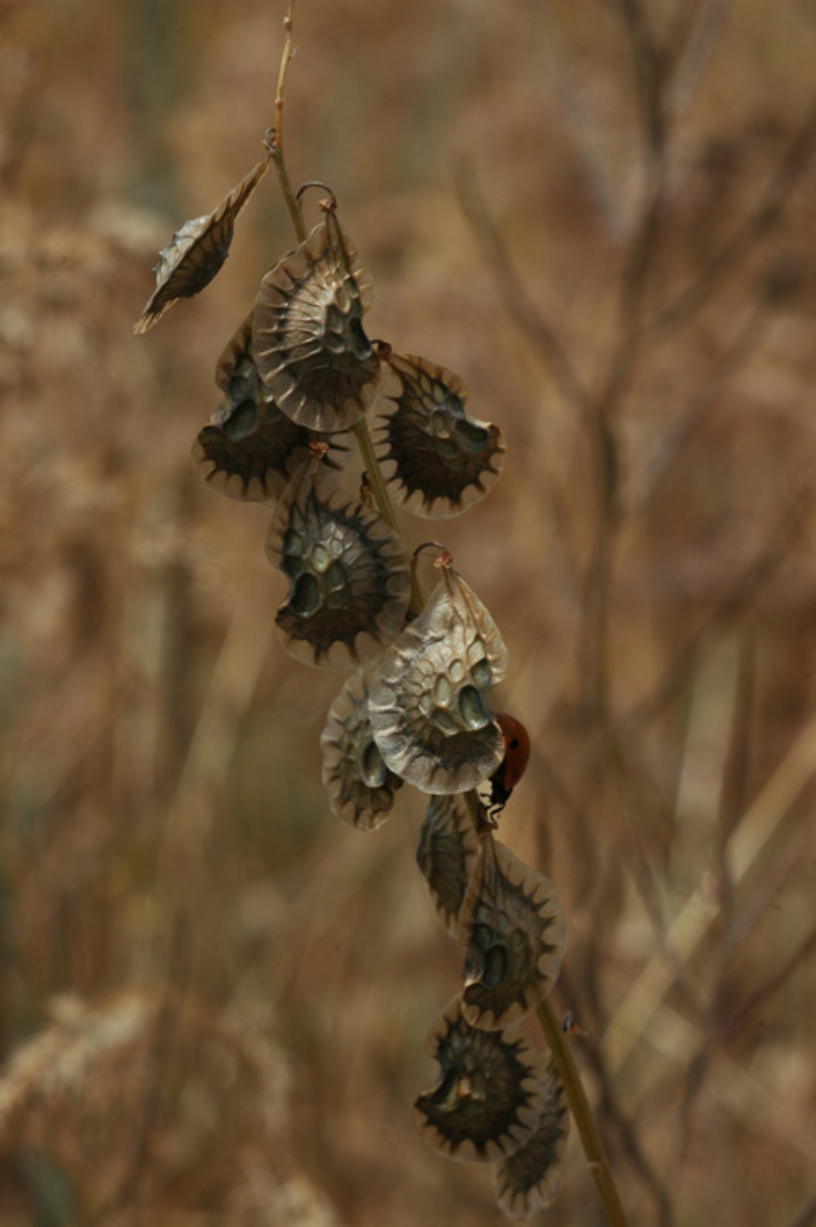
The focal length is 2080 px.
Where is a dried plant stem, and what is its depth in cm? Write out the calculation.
Location: (475, 803)
Opposite edges: (289, 0), (612, 1224)
Apparent size = √((612 - 289)² + (1224 - 0)²) = 1266 px
Real size ≈ 8.5 cm
Distance = focal length × real size / apparent size = 2080 × 8.5 / 1266 = 14.0 cm
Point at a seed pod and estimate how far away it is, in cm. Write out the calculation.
Location: (441, 694)
Opposite edges: (430, 792), (454, 571)
Apparent size = √((454 - 430)² + (792 - 571)²) = 222 px
Real size ≈ 1.4 cm
Distance = focal length × real size / apparent size = 2080 × 1.4 / 222 = 13.1 cm
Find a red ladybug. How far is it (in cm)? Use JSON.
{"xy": [510, 761], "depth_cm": 15.2}
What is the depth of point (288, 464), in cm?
14.2
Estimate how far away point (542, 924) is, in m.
0.139
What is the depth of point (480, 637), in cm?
13.5
